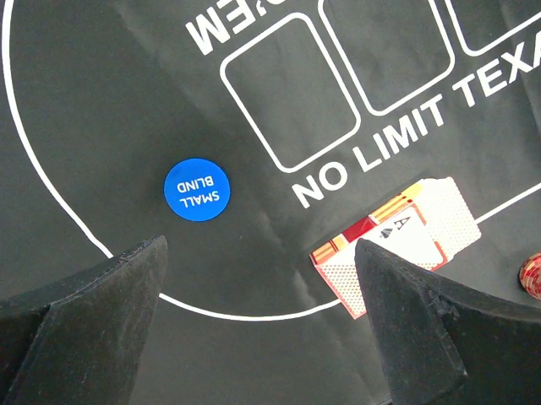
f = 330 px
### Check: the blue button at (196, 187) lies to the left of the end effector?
Yes

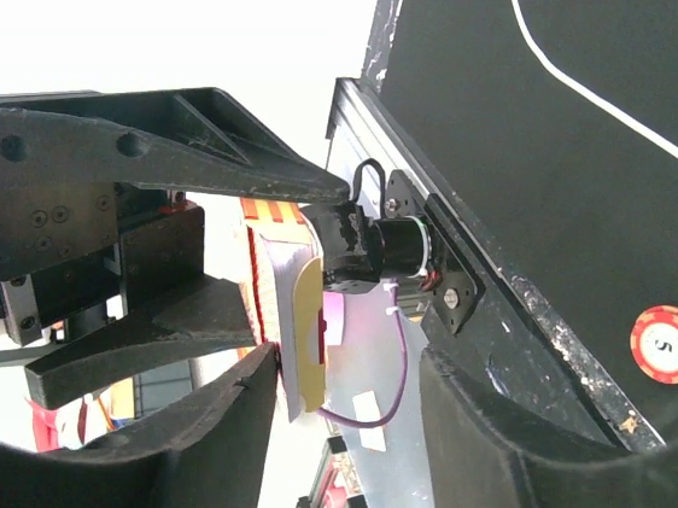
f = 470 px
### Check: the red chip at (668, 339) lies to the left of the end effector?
No

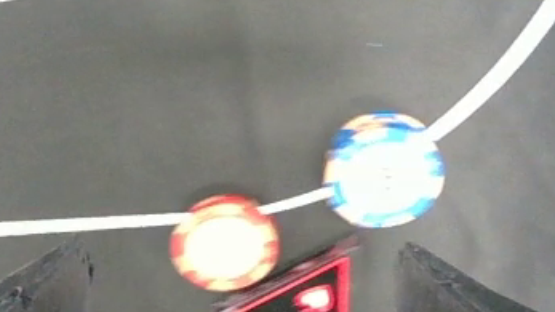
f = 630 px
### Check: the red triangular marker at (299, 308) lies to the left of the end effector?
No

